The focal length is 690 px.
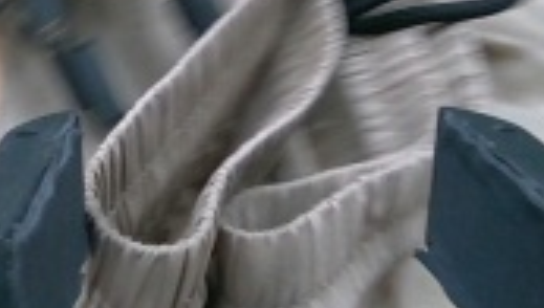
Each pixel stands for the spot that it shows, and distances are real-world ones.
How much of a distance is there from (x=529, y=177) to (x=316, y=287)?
0.238ft

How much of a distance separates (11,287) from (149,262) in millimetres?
46

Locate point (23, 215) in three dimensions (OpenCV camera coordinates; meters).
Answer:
(-0.027, 0.007, 0.072)

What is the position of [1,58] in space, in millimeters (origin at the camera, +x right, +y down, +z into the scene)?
(-117, -41, 284)

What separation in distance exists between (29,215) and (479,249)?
57mm

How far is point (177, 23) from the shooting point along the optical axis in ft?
1.01

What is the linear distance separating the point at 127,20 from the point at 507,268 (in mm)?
253

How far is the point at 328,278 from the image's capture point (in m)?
0.15

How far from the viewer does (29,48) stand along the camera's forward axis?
286 millimetres

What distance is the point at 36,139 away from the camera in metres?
0.09

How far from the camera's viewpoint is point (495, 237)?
0.09 m

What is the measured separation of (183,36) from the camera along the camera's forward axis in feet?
0.99

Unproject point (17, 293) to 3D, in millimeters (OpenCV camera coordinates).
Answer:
(-26, 14, 68)

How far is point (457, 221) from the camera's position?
3.84 inches

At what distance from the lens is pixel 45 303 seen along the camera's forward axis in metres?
0.08

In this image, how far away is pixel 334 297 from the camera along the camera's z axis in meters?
0.16
